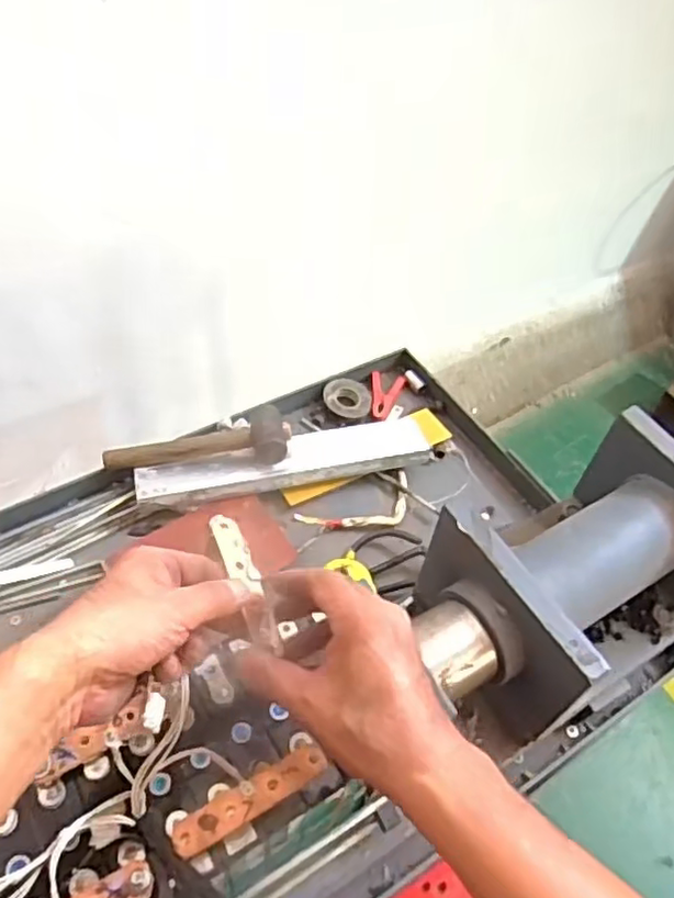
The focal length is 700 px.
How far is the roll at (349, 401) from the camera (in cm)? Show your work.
Edge pixels: (322, 399), (371, 399)
Real size ≈ 7.5 cm
Apparent size = 371 − 322 = 49 px
Distance = focal length × real size ÷ apparent size = 700 × 7.5 ÷ 49 = 107.1 cm
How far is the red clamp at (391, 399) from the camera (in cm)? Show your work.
Edge pixels: (379, 372), (379, 420)
Real size ≈ 7.6 cm
Apparent size = 420 − 372 = 48 px
Distance = focal length × real size ÷ apparent size = 700 × 7.6 ÷ 48 = 110.8 cm
